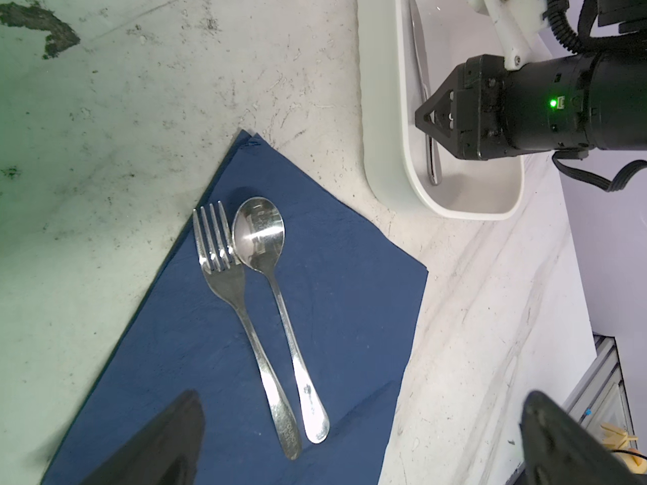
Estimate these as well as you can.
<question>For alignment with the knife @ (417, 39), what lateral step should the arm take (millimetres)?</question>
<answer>Right by 57 millimetres.</answer>
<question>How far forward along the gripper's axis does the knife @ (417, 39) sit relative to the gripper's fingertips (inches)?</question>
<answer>Approximately 13.0 inches.</answer>
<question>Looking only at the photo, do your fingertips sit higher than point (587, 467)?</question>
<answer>Yes.</answer>
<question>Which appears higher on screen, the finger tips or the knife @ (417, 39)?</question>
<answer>The knife @ (417, 39).</answer>
